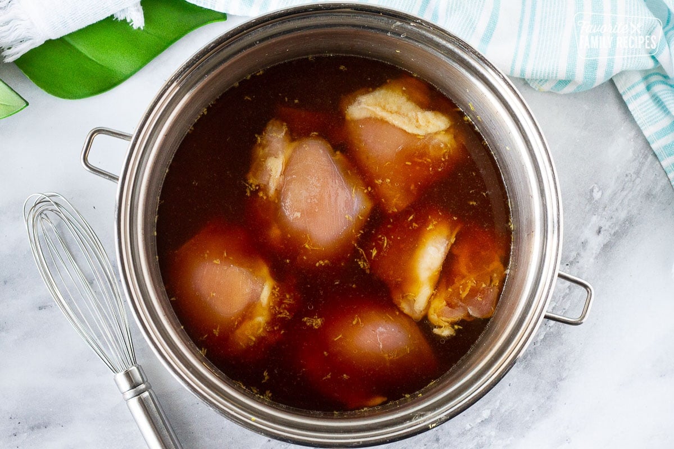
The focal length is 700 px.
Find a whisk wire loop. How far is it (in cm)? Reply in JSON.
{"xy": [78, 276], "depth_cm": 48.5}
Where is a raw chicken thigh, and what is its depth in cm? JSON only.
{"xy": [306, 195], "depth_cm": 45.0}
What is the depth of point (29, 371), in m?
0.491
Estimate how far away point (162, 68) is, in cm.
49.6
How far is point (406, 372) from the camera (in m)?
0.460
